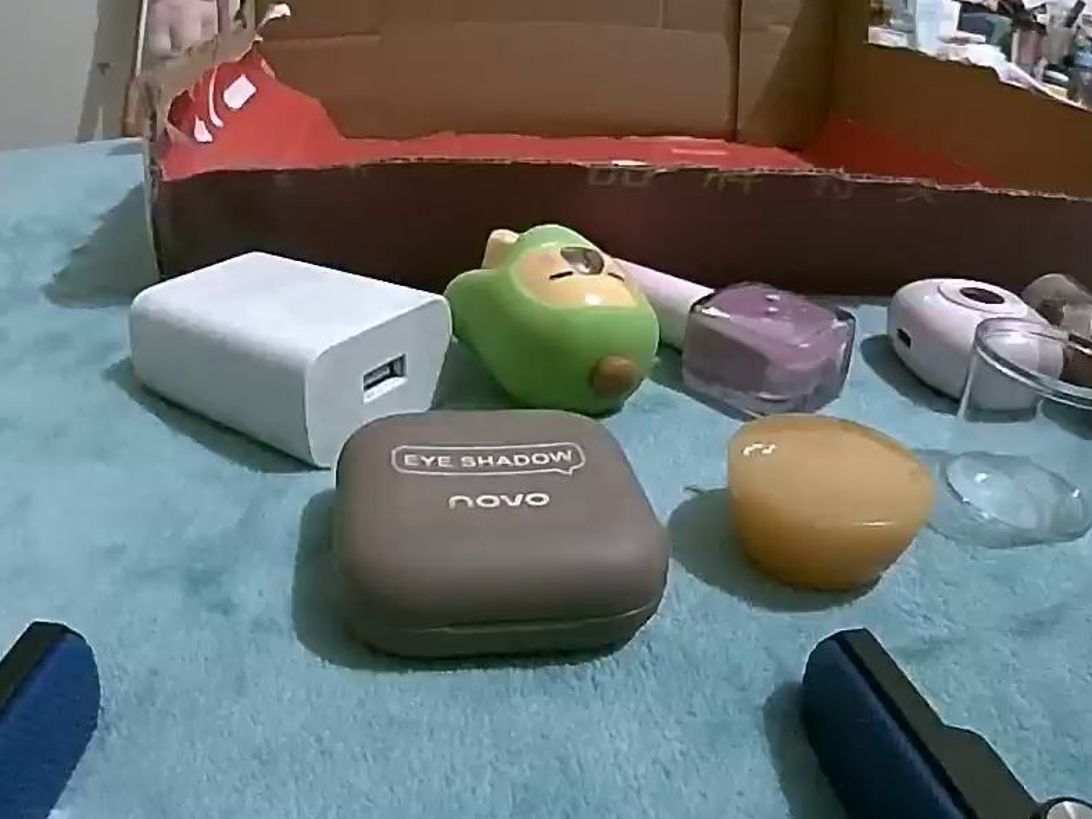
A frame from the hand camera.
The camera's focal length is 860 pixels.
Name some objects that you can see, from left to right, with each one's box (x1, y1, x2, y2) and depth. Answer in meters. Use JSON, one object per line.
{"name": "white power adapter", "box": [129, 253, 451, 468], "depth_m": 0.154}
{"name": "brown eye shadow case", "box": [333, 411, 669, 658], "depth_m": 0.115}
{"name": "green toy figure", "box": [447, 225, 659, 415], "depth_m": 0.170}
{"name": "purple glass jar", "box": [683, 283, 855, 416], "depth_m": 0.184}
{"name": "white oval device", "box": [887, 278, 1059, 401], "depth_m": 0.189}

